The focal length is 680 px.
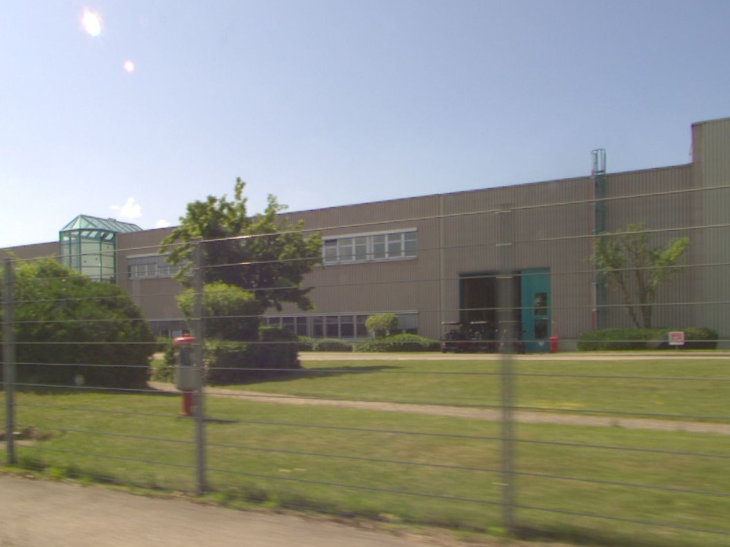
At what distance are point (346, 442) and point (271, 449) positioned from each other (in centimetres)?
79

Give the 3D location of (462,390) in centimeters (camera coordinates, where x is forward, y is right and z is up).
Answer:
(1404, 196, -233)

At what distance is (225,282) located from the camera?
20.8 m

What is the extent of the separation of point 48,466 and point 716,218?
40792 mm

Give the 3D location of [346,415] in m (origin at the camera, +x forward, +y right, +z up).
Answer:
(9.69, -0.28, -1.97)

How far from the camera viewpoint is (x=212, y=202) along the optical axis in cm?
1990

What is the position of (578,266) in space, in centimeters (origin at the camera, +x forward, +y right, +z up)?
(4293, 1271, 34)

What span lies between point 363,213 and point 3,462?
43.2m

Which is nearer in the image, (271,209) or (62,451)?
(62,451)

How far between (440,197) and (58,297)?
1438 inches

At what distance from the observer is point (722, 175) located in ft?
132

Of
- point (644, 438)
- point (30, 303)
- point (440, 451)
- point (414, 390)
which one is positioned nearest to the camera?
point (440, 451)

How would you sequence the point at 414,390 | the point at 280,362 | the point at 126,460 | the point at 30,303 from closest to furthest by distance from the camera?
the point at 126,460 → the point at 30,303 → the point at 414,390 → the point at 280,362

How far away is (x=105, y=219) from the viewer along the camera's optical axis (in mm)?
61542

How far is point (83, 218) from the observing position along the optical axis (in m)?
58.7

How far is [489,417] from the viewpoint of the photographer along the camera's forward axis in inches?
398

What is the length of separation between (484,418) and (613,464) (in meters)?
4.15

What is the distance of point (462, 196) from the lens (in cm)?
4632

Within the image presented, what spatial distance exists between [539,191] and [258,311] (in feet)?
98.3

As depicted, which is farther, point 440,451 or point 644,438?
point 644,438

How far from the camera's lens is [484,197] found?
45.7m

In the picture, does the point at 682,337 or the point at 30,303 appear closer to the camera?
the point at 30,303

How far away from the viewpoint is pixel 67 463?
242 inches
